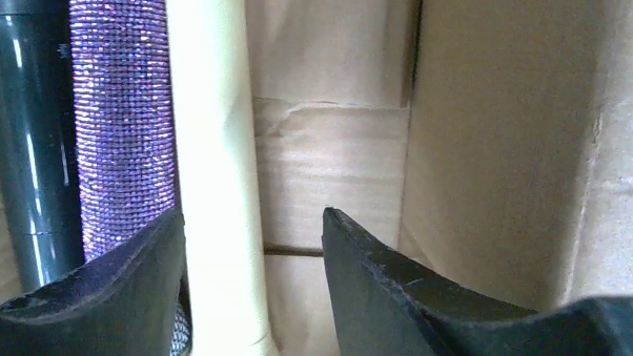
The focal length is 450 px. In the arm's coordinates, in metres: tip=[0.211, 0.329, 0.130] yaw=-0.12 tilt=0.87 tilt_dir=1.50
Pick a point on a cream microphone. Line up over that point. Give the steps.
Cream microphone: pixel (220, 178)
Spot straight below the gripper: (257, 208)
Gap right in the picture ≈ -0.014 m
Gap up in the picture ≈ 0.012 m
Picture right, in the arm's axes = (cos(yaw), sin(yaw)) = (cos(-0.12), sin(-0.12)) = (0.993, -0.120)
Picture up, in the arm's axes = (-sin(yaw), cos(yaw)) = (0.120, 0.993)
Move = gap right · picture right + gap up · picture up = -0.014 · (0.993, -0.120) + 0.012 · (0.120, 0.993) = (-0.012, 0.014) m
New position = tip + move = (0.211, 0.329) + (-0.012, 0.014) = (0.199, 0.343) m
Distance to move = √((-0.012)² + 0.014²) = 0.018 m
Already lined up (within 0.02 m)? 0.018 < 0.02, so yes
